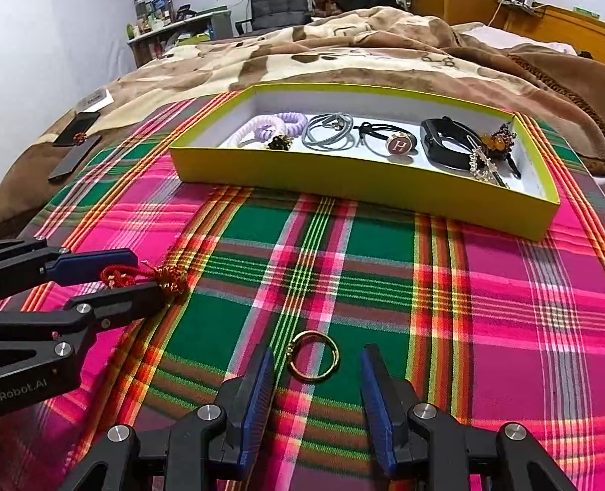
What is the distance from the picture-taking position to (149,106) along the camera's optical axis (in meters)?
0.628

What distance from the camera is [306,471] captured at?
9.2cm

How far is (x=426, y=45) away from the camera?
32.61 inches

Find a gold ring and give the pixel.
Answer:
(313, 362)

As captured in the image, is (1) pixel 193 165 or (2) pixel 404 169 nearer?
(2) pixel 404 169

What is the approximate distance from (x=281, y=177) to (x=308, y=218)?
0.038 meters

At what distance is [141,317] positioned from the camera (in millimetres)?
139

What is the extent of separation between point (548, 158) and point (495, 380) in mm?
258

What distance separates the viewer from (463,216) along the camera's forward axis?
17.1 centimetres

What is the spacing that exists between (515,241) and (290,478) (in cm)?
17.9

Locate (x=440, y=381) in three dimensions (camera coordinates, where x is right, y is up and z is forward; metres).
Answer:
(0.058, -0.056, 0.110)

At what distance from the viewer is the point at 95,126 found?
2.000 ft

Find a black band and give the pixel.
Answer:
[445,143]

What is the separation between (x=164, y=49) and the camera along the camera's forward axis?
1929mm

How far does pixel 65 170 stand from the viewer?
0.478m

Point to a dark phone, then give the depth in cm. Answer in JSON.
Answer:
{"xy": [74, 154], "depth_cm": 52.5}

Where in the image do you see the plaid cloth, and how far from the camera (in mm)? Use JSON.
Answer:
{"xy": [465, 291], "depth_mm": 140}

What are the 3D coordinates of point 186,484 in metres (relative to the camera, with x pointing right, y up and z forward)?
(-0.026, -0.050, 0.047)

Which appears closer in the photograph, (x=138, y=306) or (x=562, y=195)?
(x=138, y=306)

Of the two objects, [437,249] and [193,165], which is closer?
[437,249]
